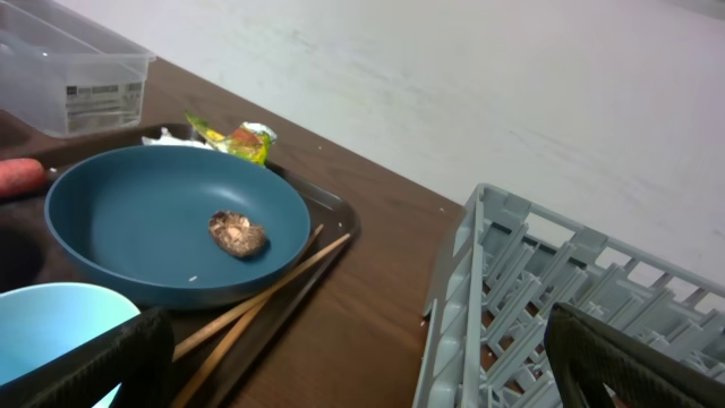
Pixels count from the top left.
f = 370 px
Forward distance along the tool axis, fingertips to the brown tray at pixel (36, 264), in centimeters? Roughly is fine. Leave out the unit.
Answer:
15
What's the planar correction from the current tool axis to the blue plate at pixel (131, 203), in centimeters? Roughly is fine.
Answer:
left: 22; down: 7
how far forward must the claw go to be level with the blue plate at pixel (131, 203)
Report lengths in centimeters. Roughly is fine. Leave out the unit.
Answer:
24
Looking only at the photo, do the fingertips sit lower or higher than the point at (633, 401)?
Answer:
higher
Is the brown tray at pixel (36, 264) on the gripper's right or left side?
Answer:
left
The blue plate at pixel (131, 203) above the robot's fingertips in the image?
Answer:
yes
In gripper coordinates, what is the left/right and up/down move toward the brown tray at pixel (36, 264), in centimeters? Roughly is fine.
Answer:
left: 24; down: 8
